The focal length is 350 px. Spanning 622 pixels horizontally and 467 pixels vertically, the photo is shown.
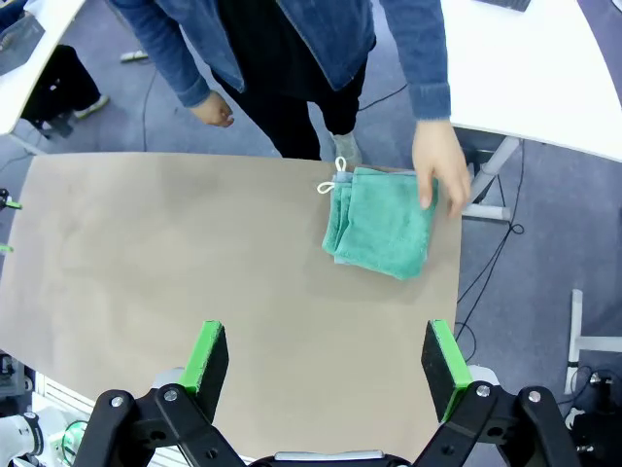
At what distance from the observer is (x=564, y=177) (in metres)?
1.487

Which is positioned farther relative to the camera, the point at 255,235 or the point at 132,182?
the point at 132,182

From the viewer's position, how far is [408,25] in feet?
1.376

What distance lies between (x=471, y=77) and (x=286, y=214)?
542mm

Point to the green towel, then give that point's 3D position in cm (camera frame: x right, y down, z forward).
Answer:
(384,229), at (12.7, -2.3, 61.9)

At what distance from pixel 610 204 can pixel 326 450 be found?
6.223 ft

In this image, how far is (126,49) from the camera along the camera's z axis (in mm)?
2080

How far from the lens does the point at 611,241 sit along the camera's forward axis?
1.377 m

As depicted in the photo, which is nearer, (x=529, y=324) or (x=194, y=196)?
(x=194, y=196)

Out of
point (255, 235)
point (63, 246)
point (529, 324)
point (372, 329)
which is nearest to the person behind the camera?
point (372, 329)

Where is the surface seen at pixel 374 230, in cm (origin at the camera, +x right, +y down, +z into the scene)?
(11.0, -2.1, 62.2)

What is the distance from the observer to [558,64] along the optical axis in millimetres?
698

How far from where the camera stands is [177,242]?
2.287ft

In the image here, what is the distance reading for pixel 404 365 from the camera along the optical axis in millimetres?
591

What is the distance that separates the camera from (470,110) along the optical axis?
69.4 centimetres

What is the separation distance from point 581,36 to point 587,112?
326 millimetres

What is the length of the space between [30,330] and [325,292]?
2.579 feet

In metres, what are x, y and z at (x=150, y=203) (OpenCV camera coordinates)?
(-0.362, -0.085, 0.727)
